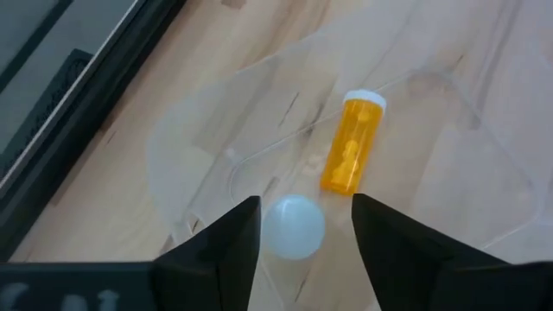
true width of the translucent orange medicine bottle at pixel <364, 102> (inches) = 0.9
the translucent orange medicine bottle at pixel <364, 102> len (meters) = 0.063
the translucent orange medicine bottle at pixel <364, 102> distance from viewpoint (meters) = 0.168
